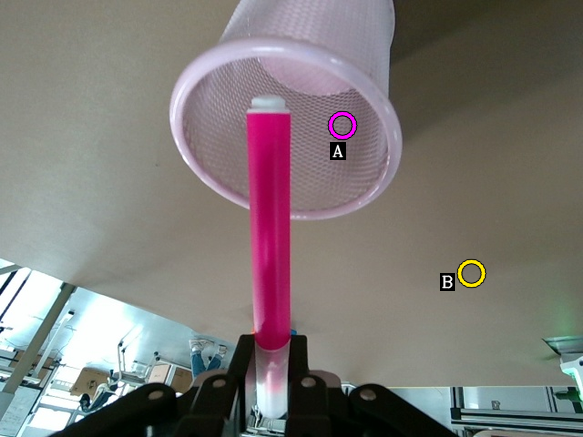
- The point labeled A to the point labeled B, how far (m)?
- 0.264 m
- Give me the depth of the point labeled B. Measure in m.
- 0.374 m
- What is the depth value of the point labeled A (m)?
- 0.196 m
